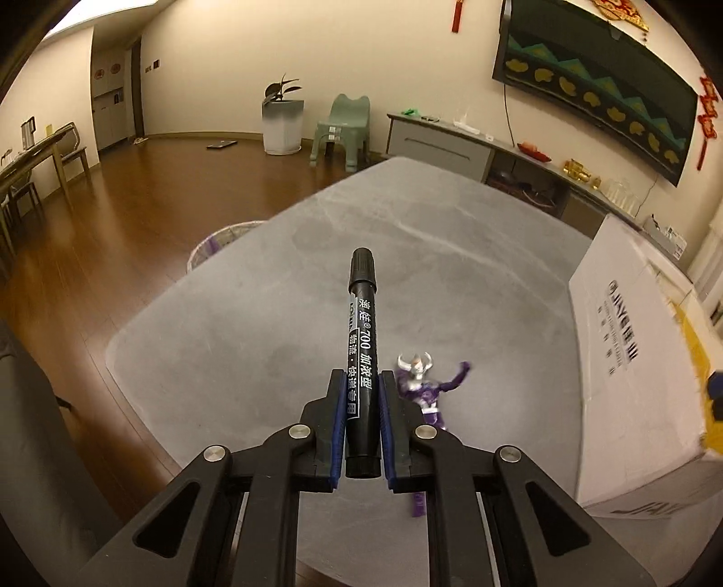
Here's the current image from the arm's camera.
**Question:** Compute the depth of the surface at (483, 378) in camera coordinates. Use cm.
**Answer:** Around 19.8 centimetres

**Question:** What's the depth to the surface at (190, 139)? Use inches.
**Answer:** Around 96.9 inches

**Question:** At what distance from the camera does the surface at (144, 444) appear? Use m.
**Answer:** Around 0.474 metres

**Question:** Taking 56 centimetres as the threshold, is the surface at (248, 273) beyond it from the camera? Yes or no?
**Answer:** No

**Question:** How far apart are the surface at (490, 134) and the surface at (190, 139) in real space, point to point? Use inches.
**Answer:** Around 127.4 inches

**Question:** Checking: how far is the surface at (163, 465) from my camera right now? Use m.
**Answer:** Around 0.455 metres

